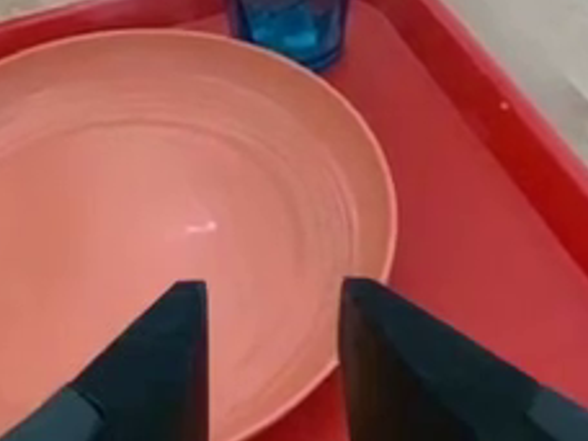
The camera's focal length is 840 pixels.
<question>From the camera's point of view, how much farther is the point at (488,163) than the point at (161,315)? Use a full sentence.</question>
<answer>Relative to the point at (161,315), the point at (488,163) is further back by 12 inches.</answer>
<question>If I'm looking through this camera, how far away is the point at (212,132)? Use a full sentence.</question>
<answer>Along the camera's viewing axis, the point at (212,132) is 16 inches out.</answer>
<question>How far away does the point at (305,375) sit from the point where this was shot? Use a full sentence.</question>
<answer>The camera sees the point at (305,375) at a depth of 12 inches.</answer>
<question>What distance is the point at (331,388) from the camera at? Use a full sentence.</question>
<answer>The depth at the point at (331,388) is 13 inches.</answer>
